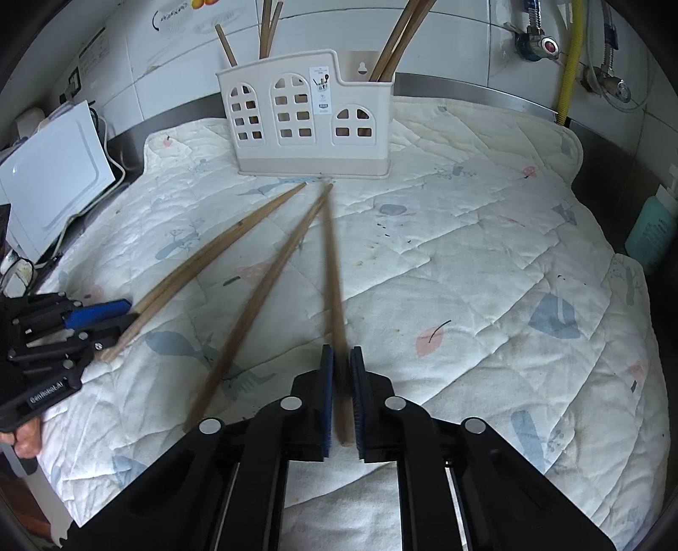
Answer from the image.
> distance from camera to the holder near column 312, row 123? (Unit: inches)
Maybe 8.9 in.
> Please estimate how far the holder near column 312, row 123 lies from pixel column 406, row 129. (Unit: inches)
About 5.7 in.
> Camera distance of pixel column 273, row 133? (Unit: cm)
About 24.3 cm from the camera.
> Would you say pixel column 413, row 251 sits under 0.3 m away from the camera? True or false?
true
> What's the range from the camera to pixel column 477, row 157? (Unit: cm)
28.6 cm or so.
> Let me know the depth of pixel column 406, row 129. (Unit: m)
It's roughly 0.296 m from the lens.
